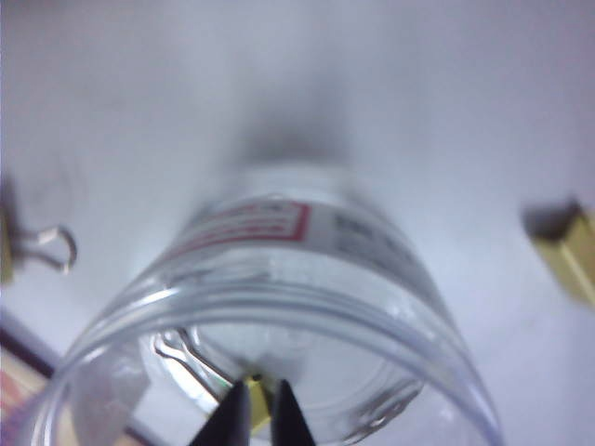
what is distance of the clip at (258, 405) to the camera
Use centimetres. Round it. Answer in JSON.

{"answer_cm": 14}

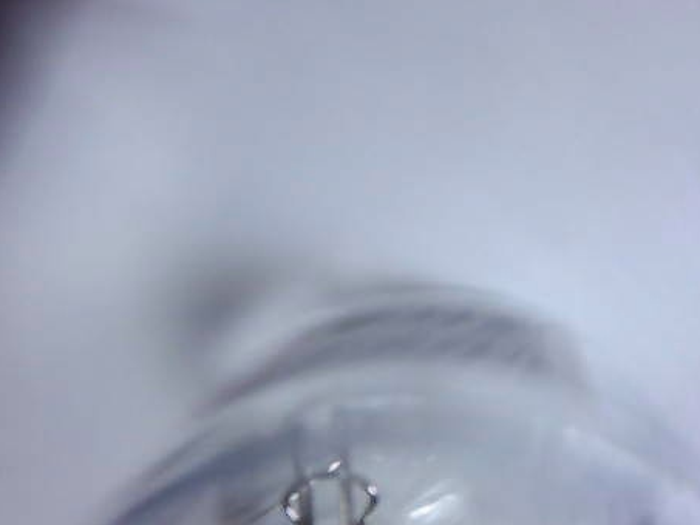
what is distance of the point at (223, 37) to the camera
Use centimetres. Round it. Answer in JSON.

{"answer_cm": 11}

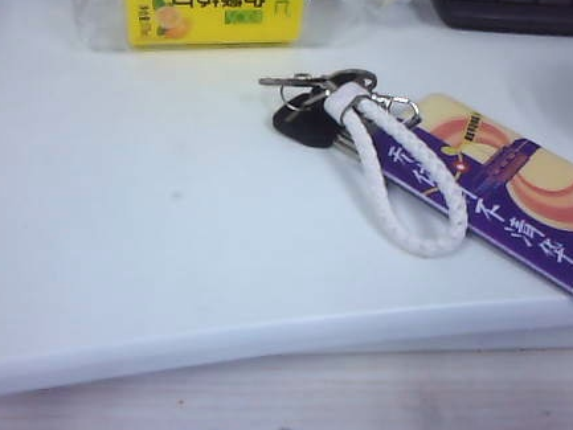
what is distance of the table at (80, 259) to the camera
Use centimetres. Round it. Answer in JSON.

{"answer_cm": 20}

